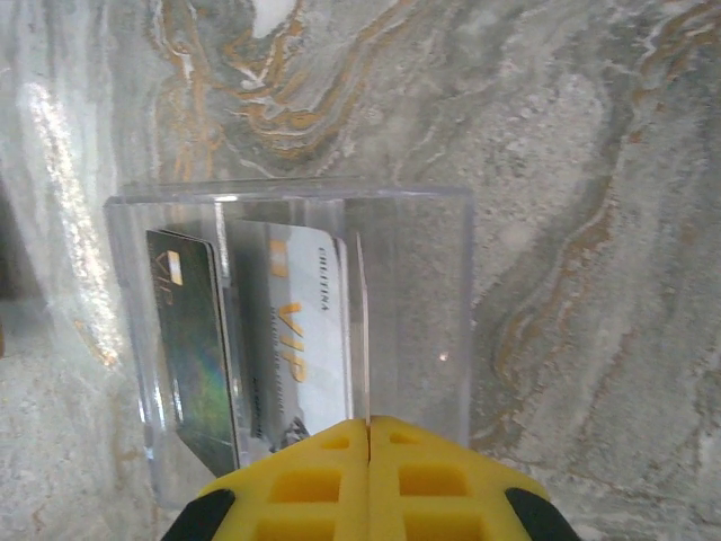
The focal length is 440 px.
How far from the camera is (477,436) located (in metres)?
0.198

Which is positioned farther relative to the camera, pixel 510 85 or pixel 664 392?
pixel 664 392

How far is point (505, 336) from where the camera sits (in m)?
0.188

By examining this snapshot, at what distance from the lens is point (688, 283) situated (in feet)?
0.614

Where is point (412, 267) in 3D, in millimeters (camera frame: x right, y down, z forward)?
(21, -1, 178)

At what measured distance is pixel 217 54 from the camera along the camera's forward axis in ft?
0.513

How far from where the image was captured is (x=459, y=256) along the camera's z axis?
0.179m

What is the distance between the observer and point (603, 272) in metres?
0.184

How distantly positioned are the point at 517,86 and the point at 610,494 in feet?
0.631

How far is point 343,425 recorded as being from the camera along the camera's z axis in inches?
3.36

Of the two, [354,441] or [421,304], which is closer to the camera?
[354,441]

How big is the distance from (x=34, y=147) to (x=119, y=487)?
0.146m

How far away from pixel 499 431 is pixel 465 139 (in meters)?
0.128

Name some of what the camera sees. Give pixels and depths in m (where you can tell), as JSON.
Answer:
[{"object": "white VIP card", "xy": [294, 339], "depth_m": 0.137}, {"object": "clear tray", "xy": [417, 293]}, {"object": "thin pale credit card", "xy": [366, 340], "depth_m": 0.179}, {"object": "dark card", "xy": [196, 351], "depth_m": 0.147}]

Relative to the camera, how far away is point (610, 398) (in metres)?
0.198

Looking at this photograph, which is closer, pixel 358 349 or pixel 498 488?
pixel 498 488

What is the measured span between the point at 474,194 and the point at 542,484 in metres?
0.141

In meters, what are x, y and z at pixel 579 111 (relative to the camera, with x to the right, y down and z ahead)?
(0.084, -0.062, 0.168)
